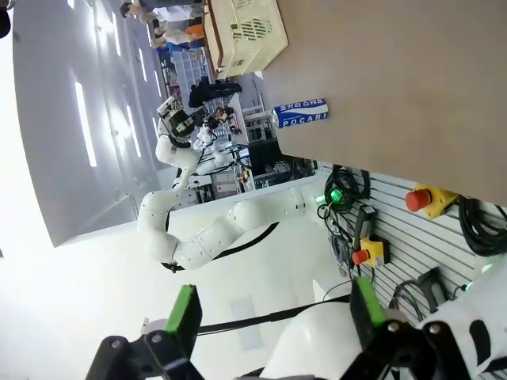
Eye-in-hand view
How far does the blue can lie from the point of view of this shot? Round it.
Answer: About 25 inches
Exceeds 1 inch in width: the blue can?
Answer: Yes
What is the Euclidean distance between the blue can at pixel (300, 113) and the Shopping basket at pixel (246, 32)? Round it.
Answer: About 13 inches
